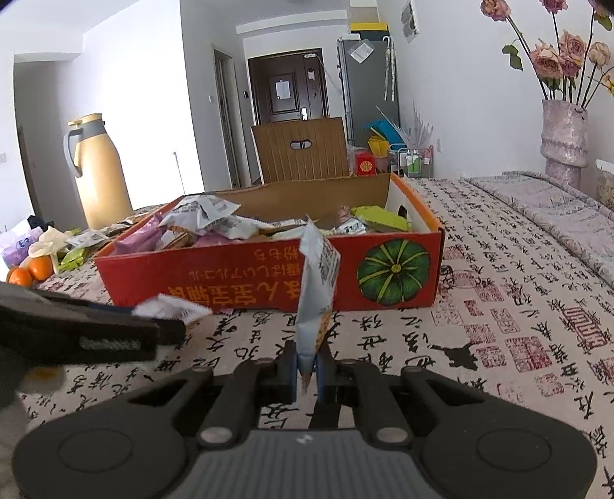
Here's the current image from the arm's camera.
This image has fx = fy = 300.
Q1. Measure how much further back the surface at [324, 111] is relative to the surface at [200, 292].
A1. 161.4 in

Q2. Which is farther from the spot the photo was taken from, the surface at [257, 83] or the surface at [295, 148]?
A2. the surface at [257, 83]

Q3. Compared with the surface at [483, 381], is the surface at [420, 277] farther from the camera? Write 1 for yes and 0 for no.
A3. 1

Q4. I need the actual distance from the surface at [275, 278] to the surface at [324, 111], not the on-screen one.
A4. 184.0 in

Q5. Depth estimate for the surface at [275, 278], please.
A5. 9.1 in

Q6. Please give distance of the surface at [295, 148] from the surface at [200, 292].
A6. 41.6 in

